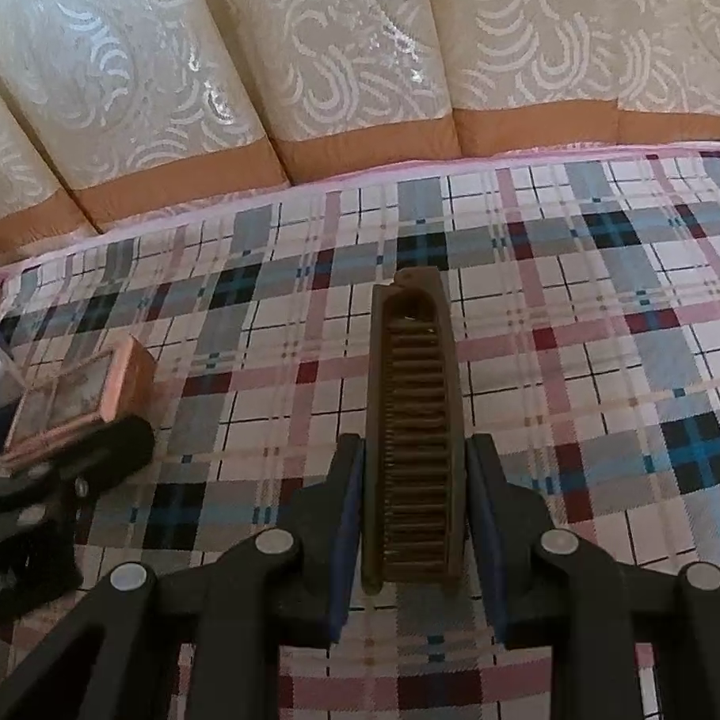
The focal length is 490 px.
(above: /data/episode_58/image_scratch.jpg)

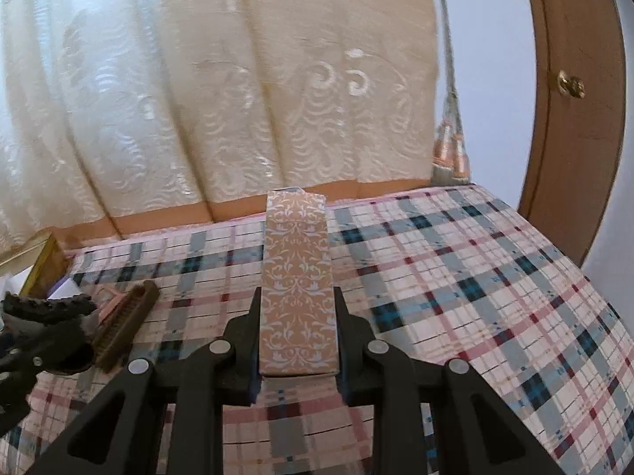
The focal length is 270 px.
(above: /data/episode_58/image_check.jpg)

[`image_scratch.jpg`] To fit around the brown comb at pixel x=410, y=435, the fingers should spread 0.025 m.
